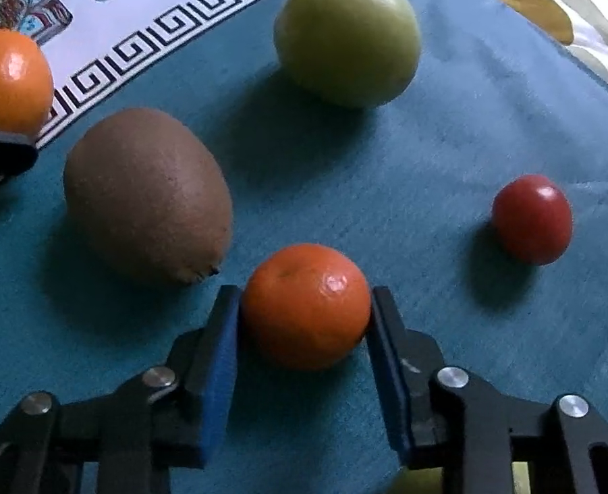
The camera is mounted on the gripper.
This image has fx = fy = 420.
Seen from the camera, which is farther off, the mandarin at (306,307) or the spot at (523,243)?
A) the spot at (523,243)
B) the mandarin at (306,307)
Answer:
A)
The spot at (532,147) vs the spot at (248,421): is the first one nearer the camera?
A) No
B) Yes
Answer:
A)
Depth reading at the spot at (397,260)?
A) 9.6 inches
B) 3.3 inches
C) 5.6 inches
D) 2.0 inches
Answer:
C)
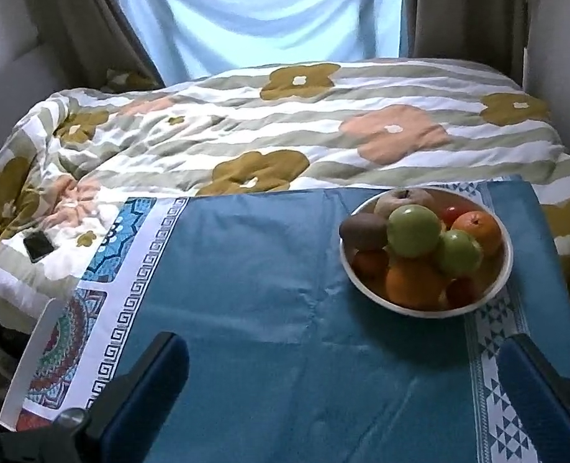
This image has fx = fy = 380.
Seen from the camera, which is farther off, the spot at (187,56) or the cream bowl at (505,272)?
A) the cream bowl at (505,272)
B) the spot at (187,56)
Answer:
B)
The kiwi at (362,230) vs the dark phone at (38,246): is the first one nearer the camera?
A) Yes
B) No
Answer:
A)
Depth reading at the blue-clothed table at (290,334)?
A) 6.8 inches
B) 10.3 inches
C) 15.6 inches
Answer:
C)
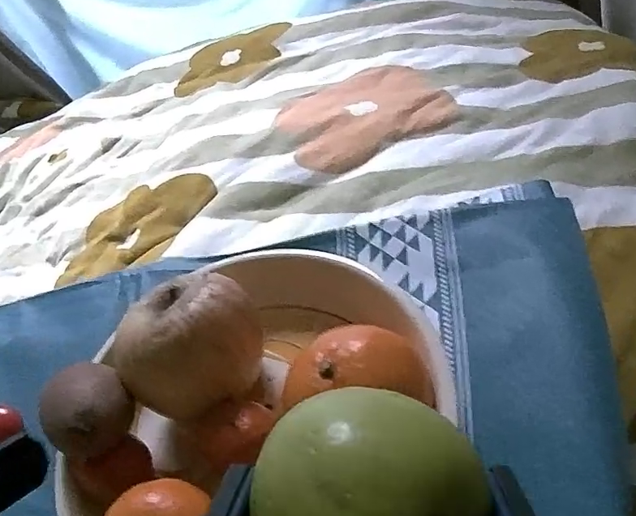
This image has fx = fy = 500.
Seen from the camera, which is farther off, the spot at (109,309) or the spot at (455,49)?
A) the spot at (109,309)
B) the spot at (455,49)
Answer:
B)
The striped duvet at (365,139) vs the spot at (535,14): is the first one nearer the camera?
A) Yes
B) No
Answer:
A)
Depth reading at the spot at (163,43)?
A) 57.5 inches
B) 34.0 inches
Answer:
A)
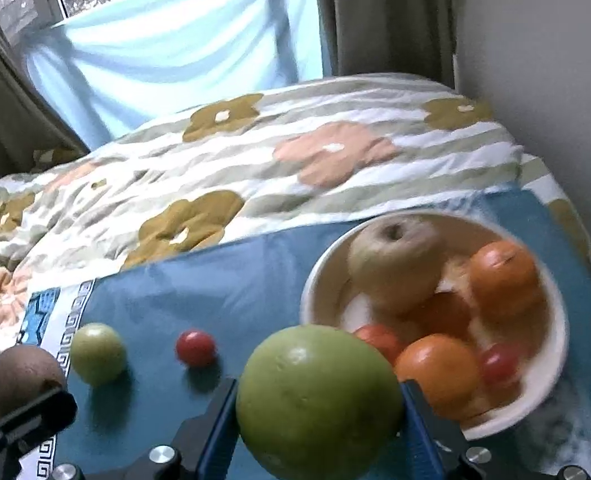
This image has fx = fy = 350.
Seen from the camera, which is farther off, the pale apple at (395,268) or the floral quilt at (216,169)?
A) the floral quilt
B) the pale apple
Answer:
A)
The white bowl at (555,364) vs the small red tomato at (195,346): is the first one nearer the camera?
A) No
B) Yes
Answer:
B)
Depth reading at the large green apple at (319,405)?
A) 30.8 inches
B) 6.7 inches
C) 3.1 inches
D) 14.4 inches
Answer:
C)
